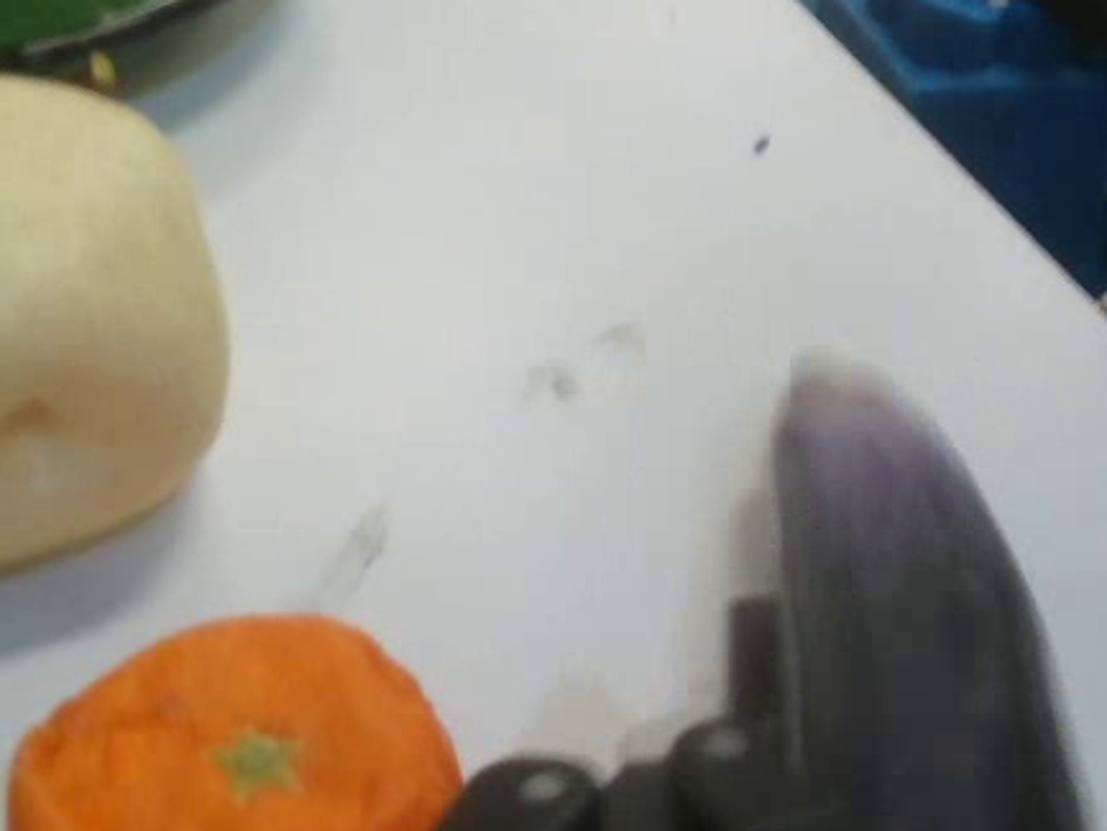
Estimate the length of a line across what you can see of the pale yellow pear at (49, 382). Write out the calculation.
True size ≈ 7.4 cm
Edge pixels: (49, 83), (49, 553)
Size in the image = 553 - 83 = 470 px
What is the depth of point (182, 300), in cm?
23.1
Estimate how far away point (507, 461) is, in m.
0.282
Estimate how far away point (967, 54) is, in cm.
94.4
